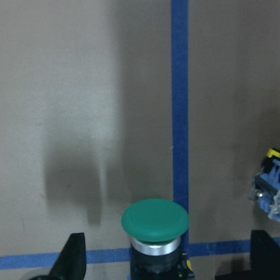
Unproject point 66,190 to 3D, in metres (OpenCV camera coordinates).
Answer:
(-0.045, 0.031, 0.168)

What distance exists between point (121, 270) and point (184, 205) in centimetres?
6.1

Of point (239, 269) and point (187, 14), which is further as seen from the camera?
point (239, 269)

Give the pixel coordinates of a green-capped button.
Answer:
[154,220]

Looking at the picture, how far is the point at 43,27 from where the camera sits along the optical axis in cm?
14.9

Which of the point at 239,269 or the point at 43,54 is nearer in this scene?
the point at 43,54

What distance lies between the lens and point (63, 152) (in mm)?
163

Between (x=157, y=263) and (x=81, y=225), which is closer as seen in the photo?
(x=157, y=263)

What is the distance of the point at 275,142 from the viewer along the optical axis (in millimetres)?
172

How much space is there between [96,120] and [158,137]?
0.128 feet

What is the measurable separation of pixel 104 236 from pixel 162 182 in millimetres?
52

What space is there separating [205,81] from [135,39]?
48 millimetres

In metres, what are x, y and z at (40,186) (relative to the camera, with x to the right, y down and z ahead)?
(-0.061, 0.028, 0.166)

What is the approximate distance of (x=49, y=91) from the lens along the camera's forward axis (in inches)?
6.12

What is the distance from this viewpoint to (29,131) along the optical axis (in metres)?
0.16

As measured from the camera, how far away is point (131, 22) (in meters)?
0.15

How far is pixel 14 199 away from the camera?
16.6 cm

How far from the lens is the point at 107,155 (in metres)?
0.17
